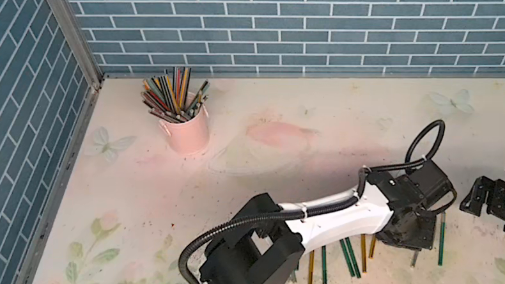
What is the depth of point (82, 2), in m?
1.096
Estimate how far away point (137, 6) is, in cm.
110.8
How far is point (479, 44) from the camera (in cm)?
120.0
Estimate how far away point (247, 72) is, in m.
1.270
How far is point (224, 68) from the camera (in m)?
1.261
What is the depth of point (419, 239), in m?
0.827
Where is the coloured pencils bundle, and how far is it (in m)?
(167, 94), 1.000 m
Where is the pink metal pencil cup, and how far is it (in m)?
(190, 136), 1.024 m
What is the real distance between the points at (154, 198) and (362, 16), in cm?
63.2
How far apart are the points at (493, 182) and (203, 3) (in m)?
0.734
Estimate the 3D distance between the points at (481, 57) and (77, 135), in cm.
105.4
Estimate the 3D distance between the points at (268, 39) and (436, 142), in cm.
56.0
